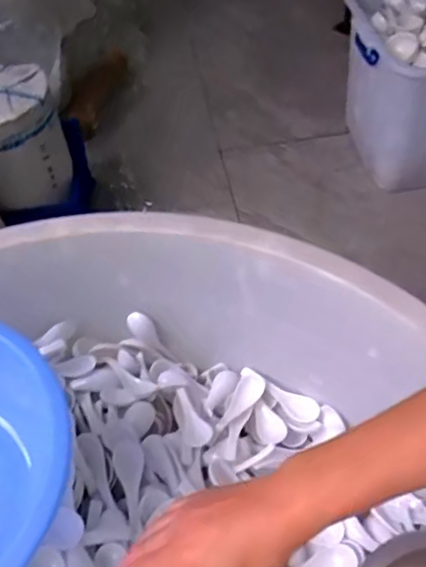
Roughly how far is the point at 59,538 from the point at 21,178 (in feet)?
3.281

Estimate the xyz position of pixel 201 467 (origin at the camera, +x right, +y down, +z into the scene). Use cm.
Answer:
(-1.4, 21.9, 66.9)

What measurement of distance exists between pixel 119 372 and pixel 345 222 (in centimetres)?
98.2

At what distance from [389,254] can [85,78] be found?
1269 mm

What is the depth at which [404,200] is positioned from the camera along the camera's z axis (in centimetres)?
161.3

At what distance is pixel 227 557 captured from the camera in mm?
351

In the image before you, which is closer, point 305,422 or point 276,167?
point 305,422

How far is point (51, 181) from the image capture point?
55.83 inches

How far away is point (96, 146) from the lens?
6.449ft

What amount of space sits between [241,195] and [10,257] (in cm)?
116.9

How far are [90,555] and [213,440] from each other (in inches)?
7.93

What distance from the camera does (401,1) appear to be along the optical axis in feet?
5.097

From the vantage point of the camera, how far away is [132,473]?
2.169ft

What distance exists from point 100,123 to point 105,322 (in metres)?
1.326

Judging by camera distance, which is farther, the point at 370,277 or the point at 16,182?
the point at 16,182

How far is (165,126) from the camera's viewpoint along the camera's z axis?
2.010 metres

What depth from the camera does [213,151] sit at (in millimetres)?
1945

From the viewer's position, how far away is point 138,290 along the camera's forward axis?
2.433 ft

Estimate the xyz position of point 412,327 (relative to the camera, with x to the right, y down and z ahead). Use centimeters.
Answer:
(19.9, 4.4, 57.0)

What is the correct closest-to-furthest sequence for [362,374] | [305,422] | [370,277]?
[370,277] → [362,374] → [305,422]

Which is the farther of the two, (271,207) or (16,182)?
(271,207)

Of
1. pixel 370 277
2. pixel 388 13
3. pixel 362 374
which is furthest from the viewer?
pixel 388 13

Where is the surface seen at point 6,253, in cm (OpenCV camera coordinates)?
(-24.2, -3.5, 66.3)
